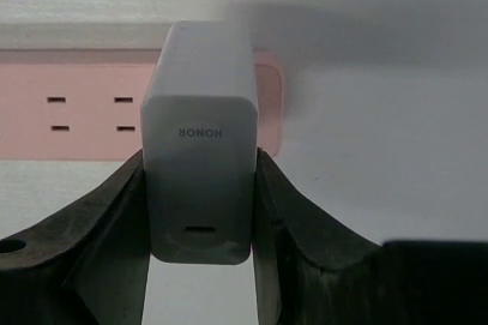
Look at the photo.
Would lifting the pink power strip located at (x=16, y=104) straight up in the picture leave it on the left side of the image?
yes
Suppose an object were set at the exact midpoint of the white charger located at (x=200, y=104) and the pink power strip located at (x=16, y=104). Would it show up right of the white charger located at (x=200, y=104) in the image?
no
